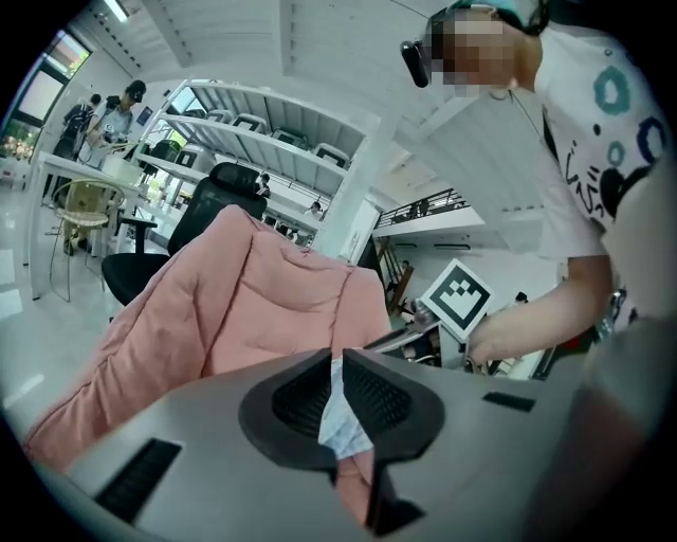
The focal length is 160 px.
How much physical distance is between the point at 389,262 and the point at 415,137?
3989 mm

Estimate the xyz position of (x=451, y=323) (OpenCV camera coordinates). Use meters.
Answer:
(0.116, 0.052, 0.140)

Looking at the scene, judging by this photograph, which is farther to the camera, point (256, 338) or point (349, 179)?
point (349, 179)

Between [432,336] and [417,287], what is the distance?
531.0 cm

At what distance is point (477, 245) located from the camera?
10.992ft

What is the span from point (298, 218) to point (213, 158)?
1.16 m

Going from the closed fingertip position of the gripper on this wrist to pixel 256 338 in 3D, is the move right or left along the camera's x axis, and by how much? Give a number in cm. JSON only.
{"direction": "left", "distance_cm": 24.2}

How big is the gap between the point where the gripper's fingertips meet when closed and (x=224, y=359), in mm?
401

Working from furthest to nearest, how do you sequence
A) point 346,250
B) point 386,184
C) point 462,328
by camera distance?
point 386,184 > point 346,250 > point 462,328

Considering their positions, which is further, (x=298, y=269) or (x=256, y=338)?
(x=298, y=269)

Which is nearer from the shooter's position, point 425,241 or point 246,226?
point 246,226

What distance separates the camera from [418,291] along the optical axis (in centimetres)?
474.5

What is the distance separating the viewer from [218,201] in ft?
2.57

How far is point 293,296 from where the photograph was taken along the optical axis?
50.2 cm

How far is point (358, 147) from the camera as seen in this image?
1215mm

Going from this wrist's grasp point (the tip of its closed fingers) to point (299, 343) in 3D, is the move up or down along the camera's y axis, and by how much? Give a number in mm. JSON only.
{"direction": "down", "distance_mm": 168}

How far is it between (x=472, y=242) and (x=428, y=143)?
3.13 metres

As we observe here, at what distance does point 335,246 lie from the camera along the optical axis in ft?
5.12

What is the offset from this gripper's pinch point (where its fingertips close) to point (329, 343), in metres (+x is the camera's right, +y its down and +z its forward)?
(-0.037, 0.180, 0.391)

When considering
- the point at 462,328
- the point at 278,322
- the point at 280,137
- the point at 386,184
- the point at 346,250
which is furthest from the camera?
the point at 386,184

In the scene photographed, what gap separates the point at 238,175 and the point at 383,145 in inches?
61.72

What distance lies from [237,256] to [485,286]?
537mm

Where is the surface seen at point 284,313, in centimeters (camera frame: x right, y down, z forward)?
(-17.4, 13.2, 48.9)

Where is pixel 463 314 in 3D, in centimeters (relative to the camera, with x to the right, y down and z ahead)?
(13.0, 4.4, 13.7)

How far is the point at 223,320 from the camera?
36.6 centimetres

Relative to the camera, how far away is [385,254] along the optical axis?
5.69m

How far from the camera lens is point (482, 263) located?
122.21 inches
